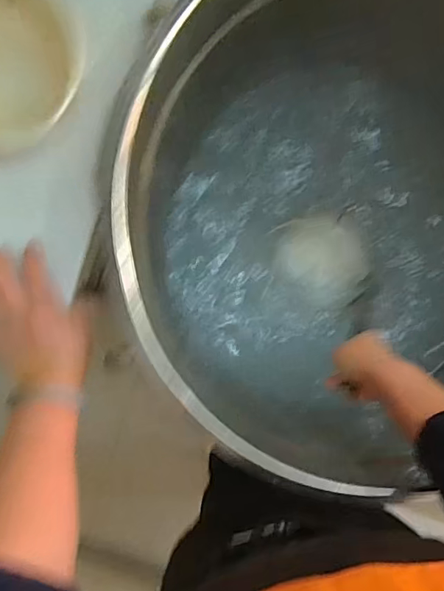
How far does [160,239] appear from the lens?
68.0cm

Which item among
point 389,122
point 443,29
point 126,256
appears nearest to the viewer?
point 126,256

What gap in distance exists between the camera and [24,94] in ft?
1.56

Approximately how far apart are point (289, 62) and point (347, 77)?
0.274 ft

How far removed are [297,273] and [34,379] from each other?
0.45 m

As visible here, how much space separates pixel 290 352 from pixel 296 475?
305mm

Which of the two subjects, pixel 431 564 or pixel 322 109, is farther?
pixel 322 109

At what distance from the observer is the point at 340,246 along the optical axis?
2.457 feet

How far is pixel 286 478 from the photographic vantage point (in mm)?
444

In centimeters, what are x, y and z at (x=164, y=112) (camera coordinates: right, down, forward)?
(-5.8, -18.0, 52.2)

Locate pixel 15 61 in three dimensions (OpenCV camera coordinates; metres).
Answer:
(-0.183, -0.204, 0.469)

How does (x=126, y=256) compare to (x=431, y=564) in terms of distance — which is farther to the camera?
(x=126, y=256)

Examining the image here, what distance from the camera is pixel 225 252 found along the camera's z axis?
75.5 cm

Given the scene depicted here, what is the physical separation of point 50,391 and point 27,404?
2.3 cm

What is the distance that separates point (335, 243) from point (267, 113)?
0.21m

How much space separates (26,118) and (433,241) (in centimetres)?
57.0

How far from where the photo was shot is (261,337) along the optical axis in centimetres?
74.3

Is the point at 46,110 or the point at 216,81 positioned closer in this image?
the point at 46,110

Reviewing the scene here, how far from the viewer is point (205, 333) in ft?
2.40

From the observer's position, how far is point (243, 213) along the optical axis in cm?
76.2

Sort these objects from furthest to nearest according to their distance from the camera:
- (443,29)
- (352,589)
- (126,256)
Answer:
(443,29) > (126,256) > (352,589)

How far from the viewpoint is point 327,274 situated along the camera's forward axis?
0.75 m

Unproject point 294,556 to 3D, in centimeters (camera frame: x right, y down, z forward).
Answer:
(7.2, 25.8, 45.0)
